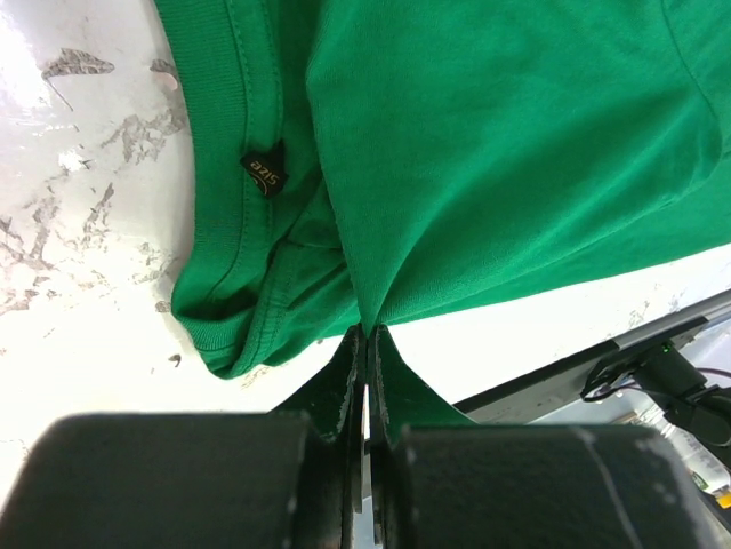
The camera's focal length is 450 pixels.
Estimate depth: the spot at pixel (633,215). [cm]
The spot at pixel (633,215) sits about 22.3 cm away.
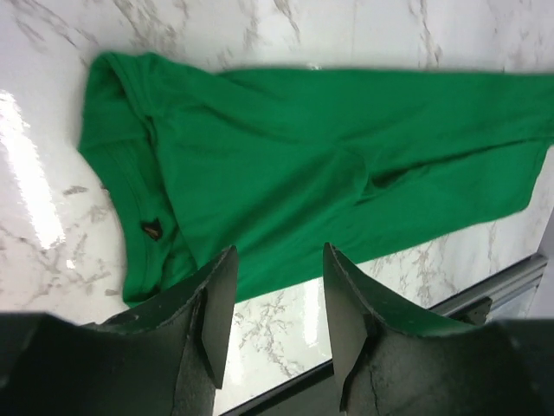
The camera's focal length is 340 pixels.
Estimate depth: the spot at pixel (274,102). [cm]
The spot at pixel (274,102) sits about 27.2 cm away.
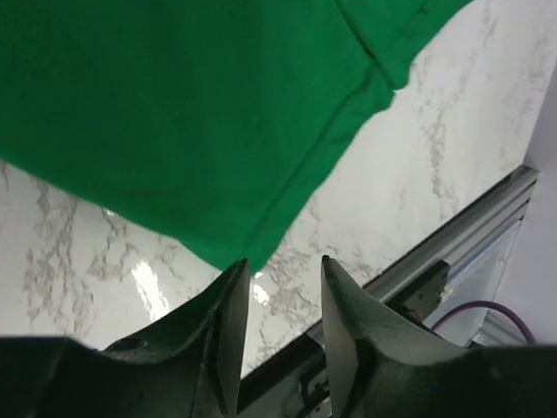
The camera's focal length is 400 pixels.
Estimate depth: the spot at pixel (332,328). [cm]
The spot at pixel (332,328) sits about 10.5 cm away.
